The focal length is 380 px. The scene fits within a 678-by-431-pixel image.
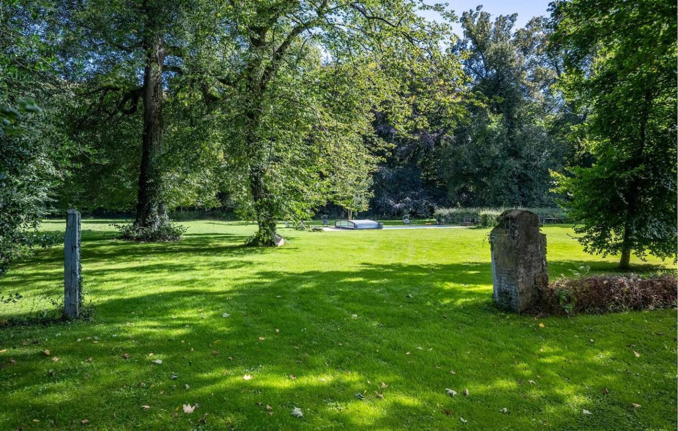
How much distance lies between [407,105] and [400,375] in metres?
11.4

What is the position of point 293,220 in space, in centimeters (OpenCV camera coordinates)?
(-166, 20, 1388)

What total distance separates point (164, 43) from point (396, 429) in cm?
1789

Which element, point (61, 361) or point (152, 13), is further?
point (152, 13)

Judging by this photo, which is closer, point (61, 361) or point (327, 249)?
point (61, 361)

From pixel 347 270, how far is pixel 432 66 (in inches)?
269

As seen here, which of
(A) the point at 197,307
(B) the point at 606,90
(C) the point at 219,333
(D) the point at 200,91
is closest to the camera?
(C) the point at 219,333

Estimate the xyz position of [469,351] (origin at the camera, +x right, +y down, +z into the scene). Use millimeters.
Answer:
(1767, 1850, 5207)

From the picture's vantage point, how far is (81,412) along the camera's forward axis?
3.50 metres

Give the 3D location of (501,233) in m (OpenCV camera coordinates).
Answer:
(2.79, 0.31, 6.59)

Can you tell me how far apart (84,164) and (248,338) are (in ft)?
60.8

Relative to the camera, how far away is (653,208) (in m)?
9.82

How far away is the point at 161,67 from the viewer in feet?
56.6

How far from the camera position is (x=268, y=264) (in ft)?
38.8

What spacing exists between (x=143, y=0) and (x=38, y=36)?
7698 millimetres

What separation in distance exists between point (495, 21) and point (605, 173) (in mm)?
46572

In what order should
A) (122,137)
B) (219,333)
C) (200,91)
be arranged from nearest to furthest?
1. (219,333)
2. (200,91)
3. (122,137)

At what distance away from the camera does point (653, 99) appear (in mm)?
9664

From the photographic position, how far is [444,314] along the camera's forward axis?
685cm

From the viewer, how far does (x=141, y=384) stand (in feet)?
13.3

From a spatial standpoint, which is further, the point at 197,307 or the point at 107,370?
the point at 197,307

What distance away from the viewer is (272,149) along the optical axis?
42.2 feet

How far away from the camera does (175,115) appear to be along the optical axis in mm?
18859
